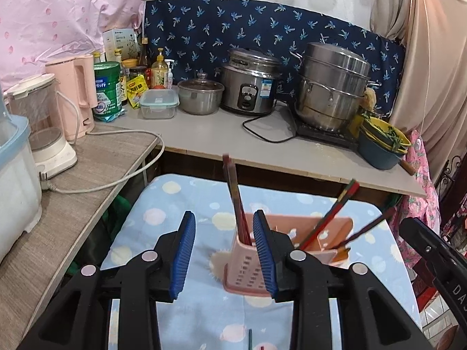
> Of two statements, 'the steamer pot at x=332, y=86 is left of the centre' and 'the steamer pot at x=332, y=86 is right of the centre', which is false, the second or the first?
the first
> Using clock directions with 12 straight ahead, is the steamer pot at x=332, y=86 nearer 9 o'clock or 3 o'clock for someone in front of the camera facing it?
9 o'clock
